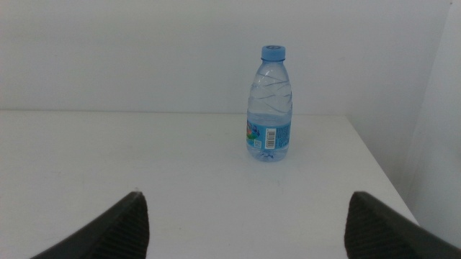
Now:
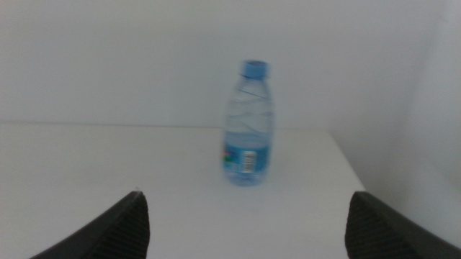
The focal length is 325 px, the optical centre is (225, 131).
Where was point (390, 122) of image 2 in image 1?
[405, 104]
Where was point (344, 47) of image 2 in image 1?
[358, 32]
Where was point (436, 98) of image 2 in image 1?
[448, 78]
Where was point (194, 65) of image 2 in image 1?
[216, 55]
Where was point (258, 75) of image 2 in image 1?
[277, 59]
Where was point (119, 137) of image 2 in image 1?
[151, 124]
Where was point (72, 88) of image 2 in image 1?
[107, 80]
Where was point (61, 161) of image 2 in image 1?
[102, 144]
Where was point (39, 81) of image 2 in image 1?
[78, 75]
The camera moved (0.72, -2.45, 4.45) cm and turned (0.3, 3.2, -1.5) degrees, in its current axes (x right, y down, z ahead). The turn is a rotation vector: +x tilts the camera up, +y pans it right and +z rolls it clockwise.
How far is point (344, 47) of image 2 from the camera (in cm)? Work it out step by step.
In image 1: (358, 32)
Lens distortion: small
With the camera's turn undone = (358, 32) rotated by (-0.3, -3.2, 1.5) degrees = (340, 39)
Disparity in y = 39 − 47 = -8 px, too small to triangulate
Depth ≈ 53.8 cm
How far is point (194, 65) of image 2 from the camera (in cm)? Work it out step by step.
In image 1: (216, 55)
Lens distortion: small
With the camera's turn undone = (216, 55) rotated by (-0.3, -3.2, 1.5) degrees = (200, 56)
Disparity in y = 56 − 65 = -9 px, too small to triangulate
Depth ≈ 54.3 cm
